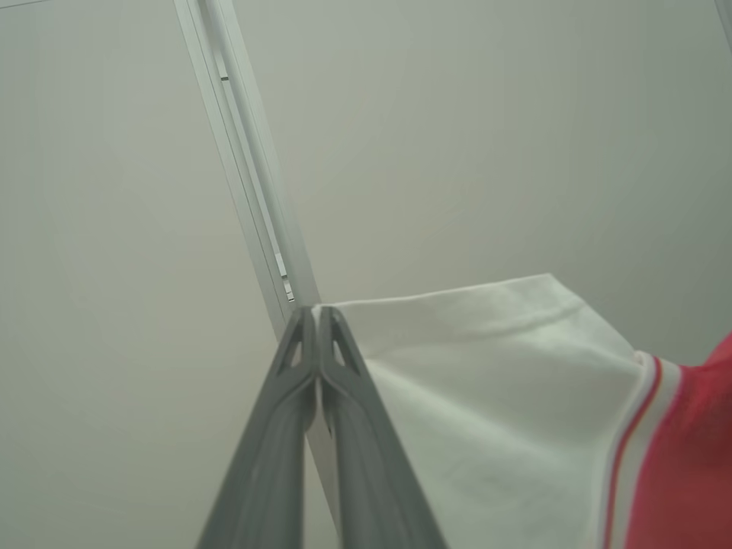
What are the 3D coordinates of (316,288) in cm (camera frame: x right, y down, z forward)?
(-7.0, 2.0, 51.8)

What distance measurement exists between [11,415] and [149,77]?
443 millimetres

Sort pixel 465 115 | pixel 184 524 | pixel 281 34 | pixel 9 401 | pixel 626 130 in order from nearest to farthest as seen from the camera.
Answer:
pixel 9 401, pixel 184 524, pixel 281 34, pixel 465 115, pixel 626 130

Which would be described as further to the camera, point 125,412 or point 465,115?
point 465,115

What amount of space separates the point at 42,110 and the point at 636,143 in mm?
925

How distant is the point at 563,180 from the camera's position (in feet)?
2.186

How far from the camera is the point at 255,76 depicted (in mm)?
502

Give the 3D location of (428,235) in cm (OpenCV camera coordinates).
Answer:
(9.1, -5.8, 58.0)

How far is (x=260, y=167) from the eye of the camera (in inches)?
19.57

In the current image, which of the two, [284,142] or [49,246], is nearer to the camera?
[49,246]

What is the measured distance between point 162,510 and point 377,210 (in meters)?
0.487

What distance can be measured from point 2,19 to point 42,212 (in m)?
0.243

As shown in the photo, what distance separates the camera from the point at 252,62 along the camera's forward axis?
0.502m

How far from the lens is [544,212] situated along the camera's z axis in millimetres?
650

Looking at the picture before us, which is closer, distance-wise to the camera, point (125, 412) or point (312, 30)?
point (125, 412)

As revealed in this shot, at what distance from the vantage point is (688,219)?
29.50 inches

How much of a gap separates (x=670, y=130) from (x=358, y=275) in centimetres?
67.2

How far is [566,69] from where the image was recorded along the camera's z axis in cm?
68.3

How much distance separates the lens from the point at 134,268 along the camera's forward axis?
430mm

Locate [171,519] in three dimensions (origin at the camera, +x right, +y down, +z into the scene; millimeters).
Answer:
(-239, 305, 419)

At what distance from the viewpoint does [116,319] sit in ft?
1.370

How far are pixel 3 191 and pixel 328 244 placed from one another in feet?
1.311

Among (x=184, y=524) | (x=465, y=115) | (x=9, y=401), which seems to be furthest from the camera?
(x=465, y=115)
